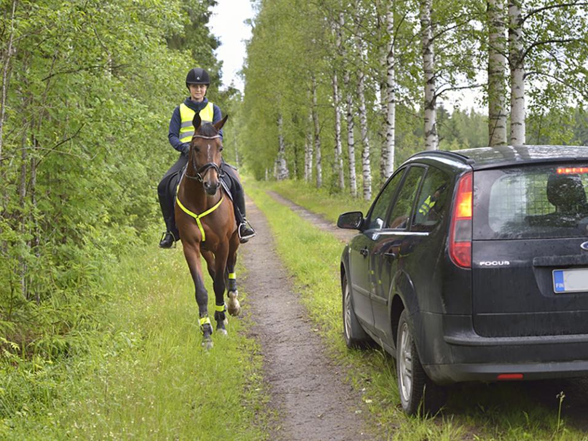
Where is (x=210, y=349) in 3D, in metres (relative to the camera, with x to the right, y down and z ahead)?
(-0.91, 1.41, 7.34)

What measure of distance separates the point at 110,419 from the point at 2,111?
12.9 feet

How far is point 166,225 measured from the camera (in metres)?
9.12

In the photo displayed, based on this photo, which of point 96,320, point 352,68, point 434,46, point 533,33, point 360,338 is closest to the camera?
point 360,338

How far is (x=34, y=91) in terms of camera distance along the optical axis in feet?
28.0

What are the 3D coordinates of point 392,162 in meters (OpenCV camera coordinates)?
(3.18, -1.89, 21.69)

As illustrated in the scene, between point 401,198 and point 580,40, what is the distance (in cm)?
660

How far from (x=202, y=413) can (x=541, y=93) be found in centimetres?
1002

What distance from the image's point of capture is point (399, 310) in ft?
17.2

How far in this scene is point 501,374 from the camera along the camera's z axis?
13.8ft

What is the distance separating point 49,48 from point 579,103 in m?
9.01

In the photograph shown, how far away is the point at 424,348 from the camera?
14.8 feet

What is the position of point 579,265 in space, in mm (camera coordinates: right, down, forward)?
(1778, 280, 4188)

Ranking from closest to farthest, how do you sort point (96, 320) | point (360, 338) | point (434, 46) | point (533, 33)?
point (360, 338) → point (96, 320) → point (533, 33) → point (434, 46)

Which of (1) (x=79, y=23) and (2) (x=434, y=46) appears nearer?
(1) (x=79, y=23)

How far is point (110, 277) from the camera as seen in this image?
32.0 feet

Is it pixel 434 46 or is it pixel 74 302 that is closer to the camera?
pixel 74 302

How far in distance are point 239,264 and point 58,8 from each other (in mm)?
7992

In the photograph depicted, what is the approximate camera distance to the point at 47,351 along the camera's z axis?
26.0ft

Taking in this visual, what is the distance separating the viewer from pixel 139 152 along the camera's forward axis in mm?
11859

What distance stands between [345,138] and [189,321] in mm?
36254

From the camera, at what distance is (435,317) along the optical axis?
4367 millimetres

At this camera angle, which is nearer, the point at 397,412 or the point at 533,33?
the point at 397,412
